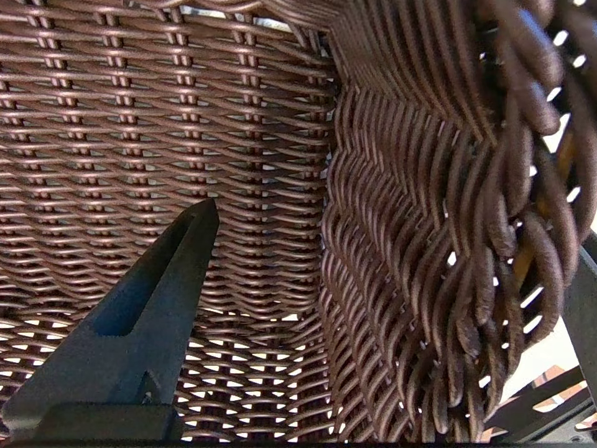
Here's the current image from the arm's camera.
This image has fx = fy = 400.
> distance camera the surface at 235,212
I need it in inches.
6.1
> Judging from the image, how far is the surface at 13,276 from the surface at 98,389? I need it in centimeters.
13.9
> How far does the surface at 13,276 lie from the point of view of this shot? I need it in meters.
0.178
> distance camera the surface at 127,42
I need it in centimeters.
13.2
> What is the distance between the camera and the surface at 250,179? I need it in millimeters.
150
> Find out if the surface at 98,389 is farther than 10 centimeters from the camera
No
